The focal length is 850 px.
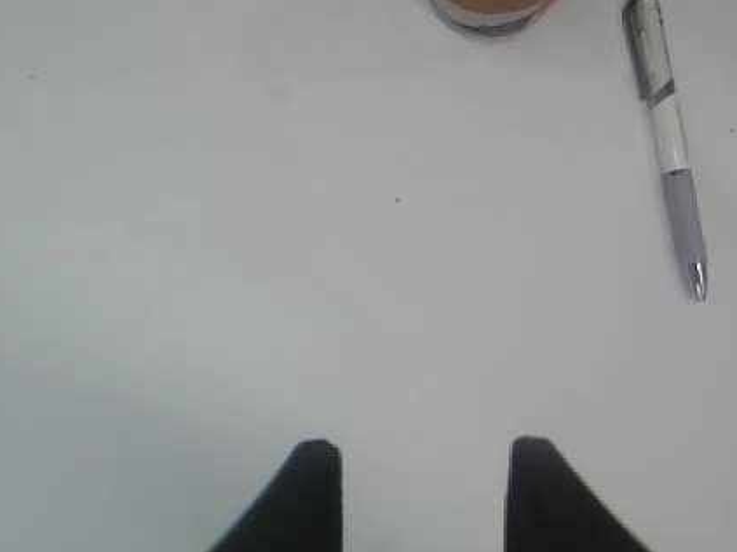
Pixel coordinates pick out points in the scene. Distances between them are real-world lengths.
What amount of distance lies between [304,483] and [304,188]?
0.246 meters

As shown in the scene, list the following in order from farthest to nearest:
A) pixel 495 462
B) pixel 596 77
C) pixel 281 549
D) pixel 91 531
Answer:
1. pixel 596 77
2. pixel 495 462
3. pixel 91 531
4. pixel 281 549

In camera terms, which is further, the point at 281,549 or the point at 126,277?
the point at 126,277

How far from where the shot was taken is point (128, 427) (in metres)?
0.317

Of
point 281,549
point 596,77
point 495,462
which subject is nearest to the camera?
point 281,549

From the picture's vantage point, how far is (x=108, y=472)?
313 mm

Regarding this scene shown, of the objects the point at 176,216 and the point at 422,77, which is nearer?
the point at 176,216

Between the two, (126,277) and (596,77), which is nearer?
(126,277)

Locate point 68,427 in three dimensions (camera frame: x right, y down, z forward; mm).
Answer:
(-107, 54, 313)

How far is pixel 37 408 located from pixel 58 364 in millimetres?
17

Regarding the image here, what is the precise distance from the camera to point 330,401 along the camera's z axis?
1.082ft

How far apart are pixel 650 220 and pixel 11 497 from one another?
0.889 feet

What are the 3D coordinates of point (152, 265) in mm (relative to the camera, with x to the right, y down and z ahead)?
(-81, -4, 327)

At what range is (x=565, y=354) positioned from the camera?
0.348 meters

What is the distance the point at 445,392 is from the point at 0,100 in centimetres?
20.0

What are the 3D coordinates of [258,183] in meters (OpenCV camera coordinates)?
(-0.043, -0.036, 0.338)

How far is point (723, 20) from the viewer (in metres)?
0.384

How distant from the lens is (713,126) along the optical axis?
375mm

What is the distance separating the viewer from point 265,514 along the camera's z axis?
9.6cm

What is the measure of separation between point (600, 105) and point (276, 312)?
166mm

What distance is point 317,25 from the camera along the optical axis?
352 millimetres

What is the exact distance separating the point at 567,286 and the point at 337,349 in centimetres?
10.0

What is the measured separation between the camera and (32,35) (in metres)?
0.333
